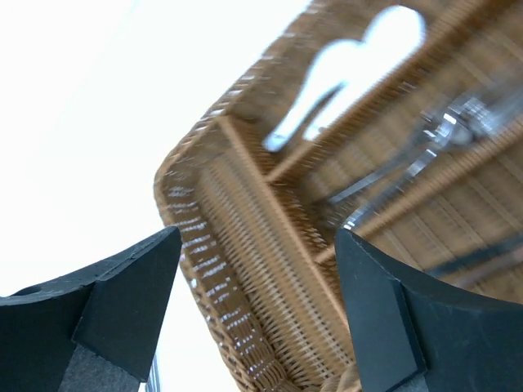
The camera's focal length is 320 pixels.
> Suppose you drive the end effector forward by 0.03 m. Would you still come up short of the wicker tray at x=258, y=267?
Yes
